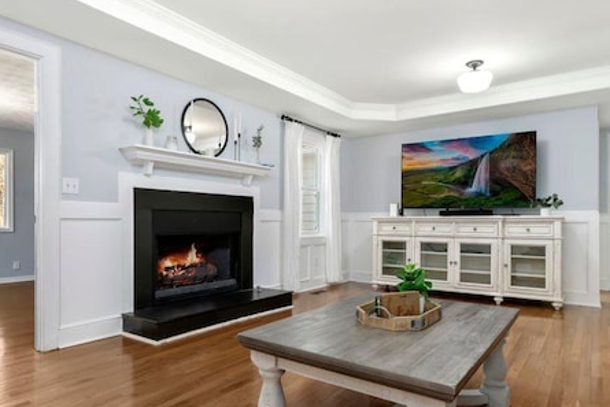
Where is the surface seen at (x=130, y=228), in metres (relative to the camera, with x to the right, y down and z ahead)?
(-1.39, 0.20, 3.27)

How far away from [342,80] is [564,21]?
6.42 feet

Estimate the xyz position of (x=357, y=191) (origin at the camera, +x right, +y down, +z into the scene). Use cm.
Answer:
(78, -17, 611)

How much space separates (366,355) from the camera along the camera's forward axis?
1.36m

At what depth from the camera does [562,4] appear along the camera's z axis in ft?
9.18

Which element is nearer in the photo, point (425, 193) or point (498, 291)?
point (498, 291)

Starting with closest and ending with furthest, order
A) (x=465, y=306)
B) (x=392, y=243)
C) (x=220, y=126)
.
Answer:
(x=465, y=306) → (x=220, y=126) → (x=392, y=243)

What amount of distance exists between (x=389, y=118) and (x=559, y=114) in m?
1.87

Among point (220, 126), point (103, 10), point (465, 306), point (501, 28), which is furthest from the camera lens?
point (220, 126)

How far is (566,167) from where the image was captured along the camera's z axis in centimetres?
456

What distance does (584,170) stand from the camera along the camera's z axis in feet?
14.6

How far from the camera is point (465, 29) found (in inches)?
125

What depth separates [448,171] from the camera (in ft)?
16.7

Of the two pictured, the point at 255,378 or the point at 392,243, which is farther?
the point at 392,243

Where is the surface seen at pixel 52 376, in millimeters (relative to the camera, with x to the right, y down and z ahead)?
(-1443, 991, 2296)

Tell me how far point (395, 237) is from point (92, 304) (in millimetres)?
3461

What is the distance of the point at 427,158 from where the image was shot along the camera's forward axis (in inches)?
208

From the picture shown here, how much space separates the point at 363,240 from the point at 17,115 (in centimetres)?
507

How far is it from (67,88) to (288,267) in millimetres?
2823

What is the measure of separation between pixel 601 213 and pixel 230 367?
5249mm

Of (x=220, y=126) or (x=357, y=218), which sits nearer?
(x=220, y=126)

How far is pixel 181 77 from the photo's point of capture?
3.67 metres

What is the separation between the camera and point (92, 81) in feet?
10.2
